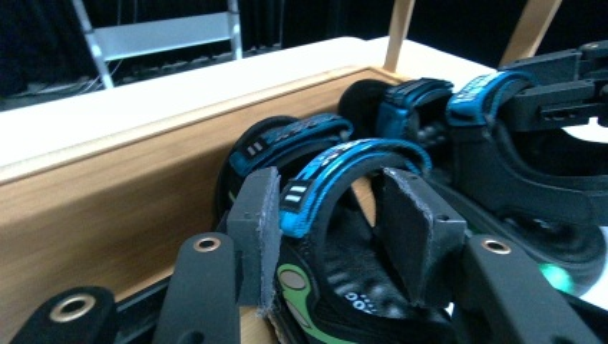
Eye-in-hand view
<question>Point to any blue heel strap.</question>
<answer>[337, 168]</answer>
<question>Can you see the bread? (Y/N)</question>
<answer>N</answer>
